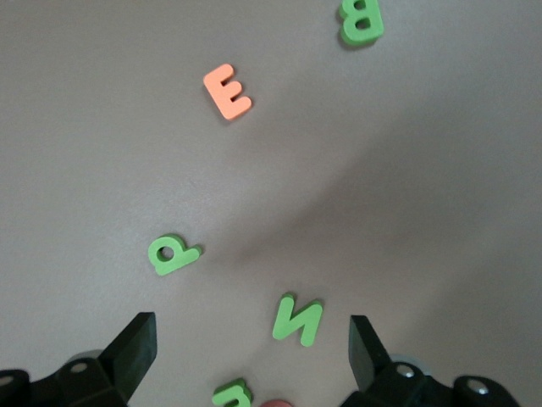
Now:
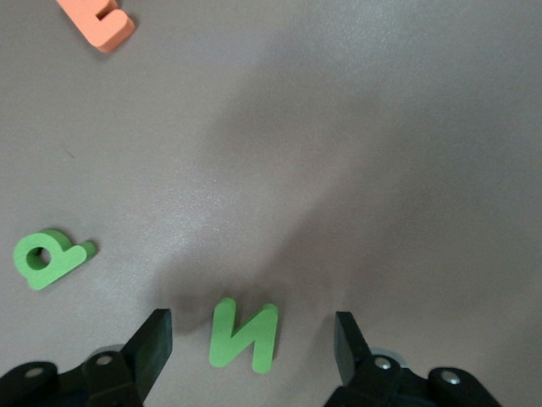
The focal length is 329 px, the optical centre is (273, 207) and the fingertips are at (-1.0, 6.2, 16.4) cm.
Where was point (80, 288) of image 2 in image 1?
[190, 277]
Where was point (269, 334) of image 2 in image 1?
[315, 320]
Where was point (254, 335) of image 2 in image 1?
[305, 320]
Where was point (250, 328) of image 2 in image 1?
[303, 315]
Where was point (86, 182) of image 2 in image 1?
[203, 206]
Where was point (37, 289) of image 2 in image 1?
[161, 275]
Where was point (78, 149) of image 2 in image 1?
[201, 184]
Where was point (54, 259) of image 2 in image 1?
[176, 256]
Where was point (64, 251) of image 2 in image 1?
[184, 251]
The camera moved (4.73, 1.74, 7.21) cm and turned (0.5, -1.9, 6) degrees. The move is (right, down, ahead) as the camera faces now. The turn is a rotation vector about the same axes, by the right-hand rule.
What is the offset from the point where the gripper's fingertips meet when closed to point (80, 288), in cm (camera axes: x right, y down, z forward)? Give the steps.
Match in image 1: (190, 277)
Lens distortion: small
With the camera's turn undone = (190, 277) rotated by (-0.5, 1.9, -6) degrees = (209, 287)
Disparity in x = 209 - 80 = 129 px
Pixels from centre = 209 - 273 = -64 px
Depth = (focal length × move right - pixels from centre × move ahead) / disparity = (329 × 4.73 - (-64) × 7.21) / 129 = (1556.17 - (-461.44)) / 129 = 2017.61 / 129 = 15.6 cm
Right of the camera = (x - centre x) × depth / focal length = (80 - 273) × 15.6 / 329 = -9.2 cm
Down from the camera = (y - centre y) × depth / focal length = (288 - 207) × 15.6 / 329 = 3.8 cm
Offset = (right, down, depth) - fingertips = (-9.2, 3.8, 15.6) - (-1.0, 6.2, 16.4) = (-8.2, -2.4, -0.8) cm
Between the fingers? no
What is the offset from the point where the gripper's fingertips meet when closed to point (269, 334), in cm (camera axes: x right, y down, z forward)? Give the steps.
Match in image 1: (315, 320)
Lens distortion: small
With the camera's turn undone = (315, 320) rotated by (-0.5, 1.9, -6) degrees = (338, 318)
Disparity in x = 338 - 269 = 69 px
Pixels from centre = 338 - 273 = 65 px
Depth = (focal length × move right - pixels from centre × move ahead) / disparity = (329 × 4.73 - 65 × 7.21) / 69 = (1556.17 - 468.65) / 69 = 1087.52 / 69 = 15.8 cm
Right of the camera = (x - centre x) × depth / focal length = (269 - 273) × 15.8 / 329 = -0.2 cm
Down from the camera = (y - centre y) × depth / focal length = (334 - 207) × 15.8 / 329 = 6.1 cm
Offset = (right, down, depth) - fingertips = (-0.2, 6.1, 15.8) - (-1.0, 6.2, 16.4) = (0.8, -0.1, -0.6) cm
Between the fingers? yes
